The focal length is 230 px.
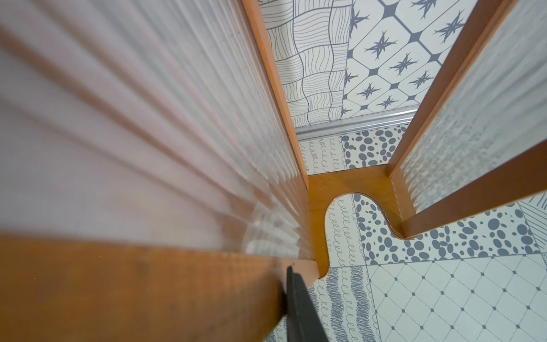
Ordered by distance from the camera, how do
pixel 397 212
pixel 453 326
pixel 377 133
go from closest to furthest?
pixel 397 212 < pixel 453 326 < pixel 377 133

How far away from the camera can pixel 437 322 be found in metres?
0.50

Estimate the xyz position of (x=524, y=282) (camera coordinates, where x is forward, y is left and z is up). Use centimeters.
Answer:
(48.6, -50.1, -20.6)

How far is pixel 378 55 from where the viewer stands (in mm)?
421

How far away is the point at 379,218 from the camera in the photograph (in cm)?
57.5

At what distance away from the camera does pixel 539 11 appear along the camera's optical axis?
106 millimetres

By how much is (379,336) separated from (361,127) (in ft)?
1.51

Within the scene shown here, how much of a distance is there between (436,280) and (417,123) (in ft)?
1.43

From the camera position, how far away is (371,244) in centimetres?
56.6

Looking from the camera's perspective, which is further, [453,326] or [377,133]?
[377,133]

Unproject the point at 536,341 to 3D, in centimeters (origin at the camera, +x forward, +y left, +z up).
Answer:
(46.1, -49.2, -29.7)

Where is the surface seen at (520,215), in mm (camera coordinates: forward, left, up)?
(515, -530, -87)

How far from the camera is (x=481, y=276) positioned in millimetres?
504

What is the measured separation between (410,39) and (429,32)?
0.03m

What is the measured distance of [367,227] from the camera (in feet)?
1.89

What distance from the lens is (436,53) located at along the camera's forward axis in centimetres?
43.0

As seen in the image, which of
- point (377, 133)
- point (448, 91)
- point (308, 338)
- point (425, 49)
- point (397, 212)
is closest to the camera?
point (308, 338)

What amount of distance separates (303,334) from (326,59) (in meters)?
0.43

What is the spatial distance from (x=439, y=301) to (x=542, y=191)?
50.8 cm

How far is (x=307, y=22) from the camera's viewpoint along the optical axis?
1.104 feet

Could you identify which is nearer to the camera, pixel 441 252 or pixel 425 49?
pixel 425 49

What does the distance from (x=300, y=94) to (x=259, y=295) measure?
0.47 meters

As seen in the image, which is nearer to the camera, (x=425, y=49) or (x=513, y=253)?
(x=425, y=49)
